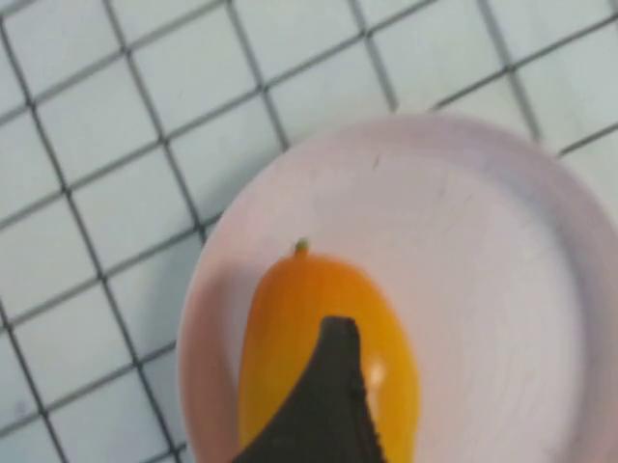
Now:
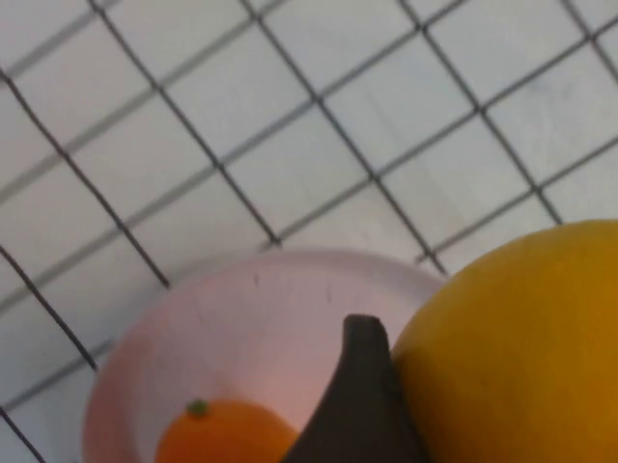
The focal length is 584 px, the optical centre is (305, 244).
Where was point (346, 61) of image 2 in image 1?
out of view
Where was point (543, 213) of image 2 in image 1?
out of view
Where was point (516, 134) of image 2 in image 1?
out of view
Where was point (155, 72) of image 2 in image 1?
out of view
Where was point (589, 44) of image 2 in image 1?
out of view
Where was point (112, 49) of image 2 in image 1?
out of view
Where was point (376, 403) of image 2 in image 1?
on the gripper
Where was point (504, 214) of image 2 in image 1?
out of view
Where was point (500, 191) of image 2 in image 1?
out of view
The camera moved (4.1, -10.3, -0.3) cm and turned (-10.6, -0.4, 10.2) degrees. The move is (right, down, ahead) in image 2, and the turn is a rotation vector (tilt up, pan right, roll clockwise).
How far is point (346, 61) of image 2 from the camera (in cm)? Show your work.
Match in image 1: out of view, so can't triangulate
Depth by eye ≈ 23.3 cm
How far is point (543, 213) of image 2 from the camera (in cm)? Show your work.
Match in image 1: out of view, so can't triangulate
Depth by eye ≈ 23.4 cm
